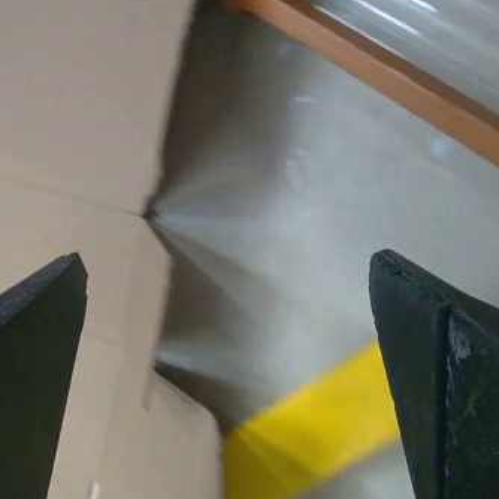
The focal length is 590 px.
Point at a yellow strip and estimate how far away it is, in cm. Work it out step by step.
Location: (336, 420)
Opposite edges: (284, 401), (328, 477)
Size in the image = sqrt((328 - 284)^2 + (477 - 401)^2) = 88 px
Real size ≈ 2.9 cm
Distance from the camera = focal length * real size / size in the image = 590 * 2.9 / 88 = 19.4 cm
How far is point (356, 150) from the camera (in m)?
0.22
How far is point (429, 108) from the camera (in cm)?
18.0
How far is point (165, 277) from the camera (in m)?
0.24
